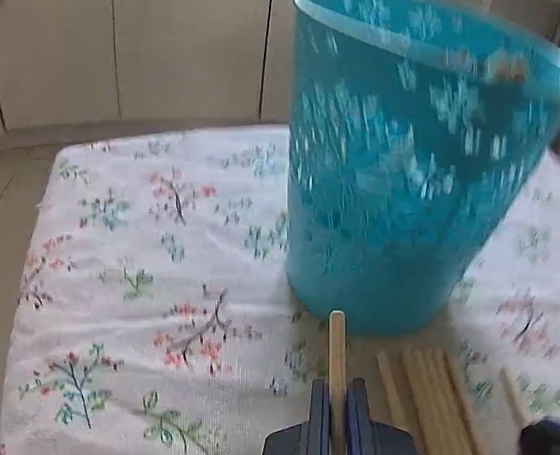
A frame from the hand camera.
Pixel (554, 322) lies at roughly 24.5 cm from the camera.
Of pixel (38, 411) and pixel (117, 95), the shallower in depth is pixel (38, 411).
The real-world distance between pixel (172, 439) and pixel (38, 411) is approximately 7.0 cm.
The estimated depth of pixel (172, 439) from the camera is 17.7 cm.
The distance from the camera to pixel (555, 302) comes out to 25.7 cm.
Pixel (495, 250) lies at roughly 29.4 cm from the camera.
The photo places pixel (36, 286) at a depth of 23.2 cm.
